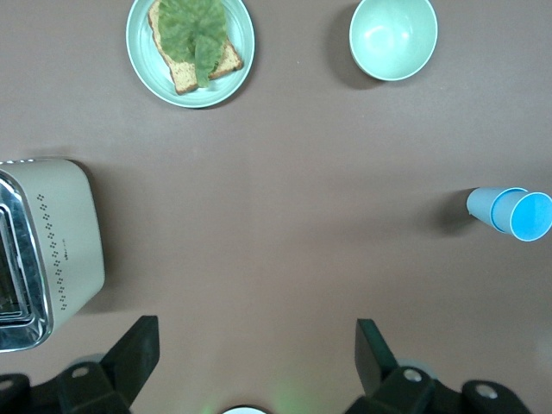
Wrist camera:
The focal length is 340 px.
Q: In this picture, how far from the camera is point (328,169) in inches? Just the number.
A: 23.4
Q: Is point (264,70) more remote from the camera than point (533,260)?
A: no
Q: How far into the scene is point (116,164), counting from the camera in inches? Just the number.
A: 22.7
